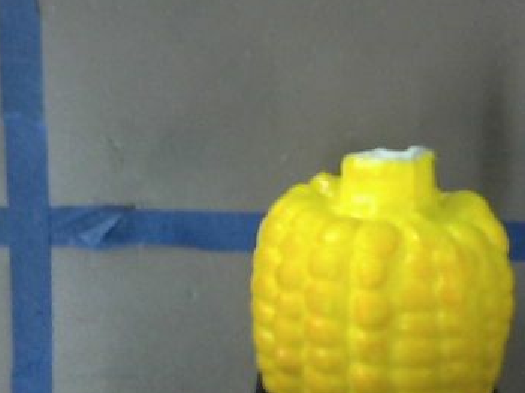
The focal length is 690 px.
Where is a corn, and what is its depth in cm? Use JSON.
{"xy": [383, 272], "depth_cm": 11.6}
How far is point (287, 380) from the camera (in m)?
0.125
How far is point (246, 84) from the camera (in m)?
0.163
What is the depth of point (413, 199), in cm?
12.3
